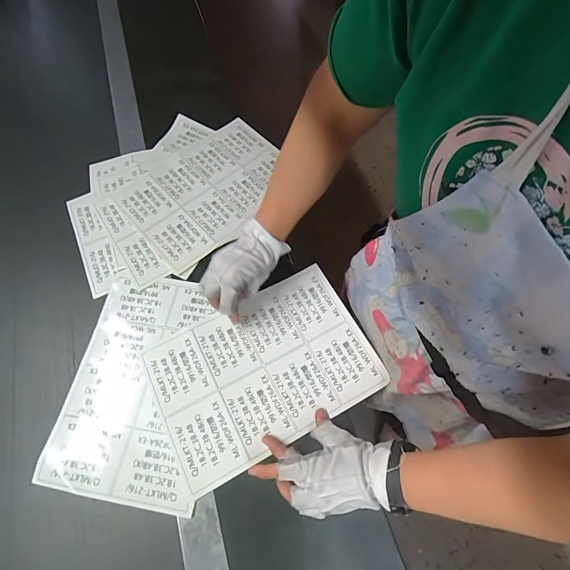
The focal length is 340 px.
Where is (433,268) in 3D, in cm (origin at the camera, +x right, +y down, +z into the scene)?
(11.3, -1.3, 26.0)

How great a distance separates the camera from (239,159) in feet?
2.097

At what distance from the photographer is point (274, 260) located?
48.1cm

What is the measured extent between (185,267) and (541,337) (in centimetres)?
46.4

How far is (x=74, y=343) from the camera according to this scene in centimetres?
50.3

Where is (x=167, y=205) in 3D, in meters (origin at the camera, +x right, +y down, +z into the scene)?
(-0.204, -0.138, 0.593)

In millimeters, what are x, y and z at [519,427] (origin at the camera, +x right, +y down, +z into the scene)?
(251, 153, 367)

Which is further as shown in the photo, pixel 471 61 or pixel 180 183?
pixel 180 183

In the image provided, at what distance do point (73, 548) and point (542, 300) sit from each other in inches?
32.28

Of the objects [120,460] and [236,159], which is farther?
[236,159]

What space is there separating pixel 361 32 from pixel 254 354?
1.267ft

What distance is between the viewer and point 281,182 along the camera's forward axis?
0.424m

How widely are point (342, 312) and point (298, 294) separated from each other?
7.3cm

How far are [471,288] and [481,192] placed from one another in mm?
69

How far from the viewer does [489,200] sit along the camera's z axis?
0.202 meters

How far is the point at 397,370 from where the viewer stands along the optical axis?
0.449m

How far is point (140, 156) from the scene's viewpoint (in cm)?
63.8

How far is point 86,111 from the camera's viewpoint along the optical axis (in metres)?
1.173

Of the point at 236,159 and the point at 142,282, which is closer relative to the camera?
the point at 142,282

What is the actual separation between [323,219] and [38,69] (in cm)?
90.1

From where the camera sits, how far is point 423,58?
0.688ft

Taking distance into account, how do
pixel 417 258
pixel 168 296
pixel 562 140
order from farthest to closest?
pixel 168 296
pixel 417 258
pixel 562 140

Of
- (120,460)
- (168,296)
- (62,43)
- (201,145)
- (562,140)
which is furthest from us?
(62,43)
